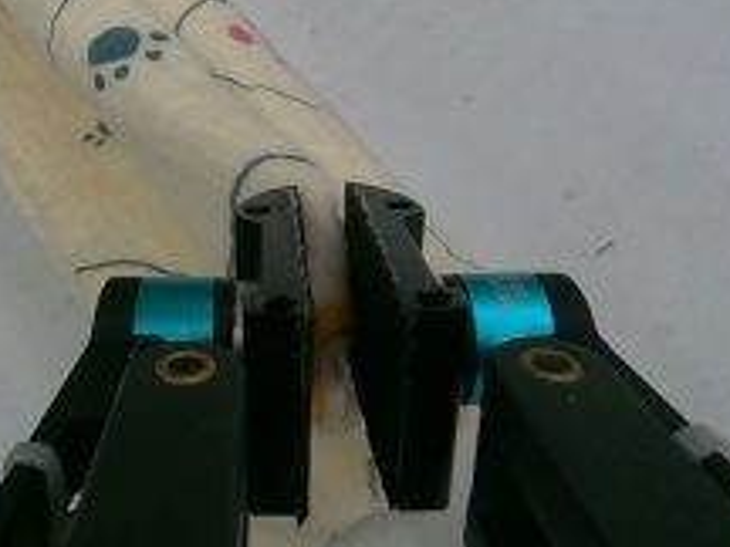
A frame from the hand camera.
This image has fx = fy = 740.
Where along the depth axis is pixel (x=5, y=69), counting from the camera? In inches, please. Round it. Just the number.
8
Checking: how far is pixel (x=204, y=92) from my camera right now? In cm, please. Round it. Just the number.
14
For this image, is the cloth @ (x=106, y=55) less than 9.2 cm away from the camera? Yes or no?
no
